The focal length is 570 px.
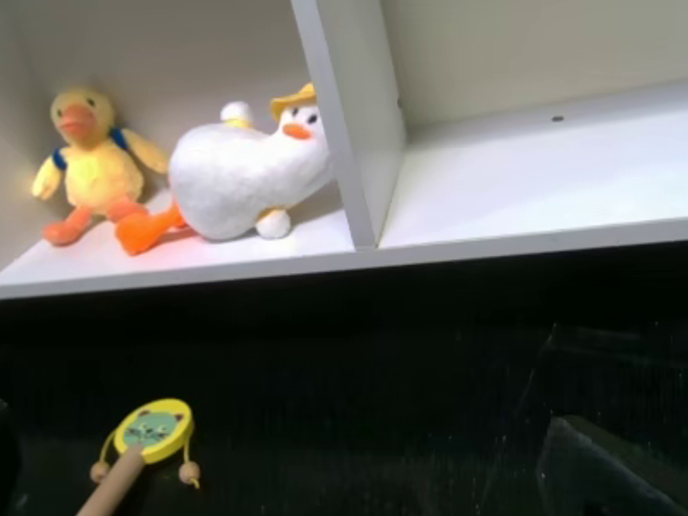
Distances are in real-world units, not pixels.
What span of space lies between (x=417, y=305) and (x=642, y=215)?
6.46 inches

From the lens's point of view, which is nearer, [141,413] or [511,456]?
[511,456]

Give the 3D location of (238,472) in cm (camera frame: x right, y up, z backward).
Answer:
(-6.0, -12.1, -31.5)

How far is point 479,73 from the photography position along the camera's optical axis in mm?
454

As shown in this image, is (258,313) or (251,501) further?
(258,313)

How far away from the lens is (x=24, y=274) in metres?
0.411

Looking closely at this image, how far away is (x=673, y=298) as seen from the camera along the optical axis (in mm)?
363

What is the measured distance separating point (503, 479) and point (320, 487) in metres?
0.090

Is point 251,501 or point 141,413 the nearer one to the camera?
point 251,501

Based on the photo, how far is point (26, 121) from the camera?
468 millimetres

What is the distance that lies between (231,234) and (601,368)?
0.761ft

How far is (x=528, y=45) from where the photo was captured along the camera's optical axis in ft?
1.436

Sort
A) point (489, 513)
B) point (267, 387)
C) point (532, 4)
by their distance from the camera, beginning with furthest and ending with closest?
point (532, 4), point (267, 387), point (489, 513)

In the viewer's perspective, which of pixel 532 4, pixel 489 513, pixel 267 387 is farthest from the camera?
pixel 532 4

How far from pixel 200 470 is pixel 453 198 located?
0.221m

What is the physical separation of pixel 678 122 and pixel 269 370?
0.309 meters

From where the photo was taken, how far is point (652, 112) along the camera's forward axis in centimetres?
40.0

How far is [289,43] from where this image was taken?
434 millimetres

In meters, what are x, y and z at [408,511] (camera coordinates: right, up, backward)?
(0.030, -0.120, -0.273)

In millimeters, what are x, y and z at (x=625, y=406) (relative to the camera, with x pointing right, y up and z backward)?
(141, -75, -301)

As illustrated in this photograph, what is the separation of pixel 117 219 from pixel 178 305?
0.100 meters

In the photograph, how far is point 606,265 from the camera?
1.330ft

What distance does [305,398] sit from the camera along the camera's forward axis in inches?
13.99
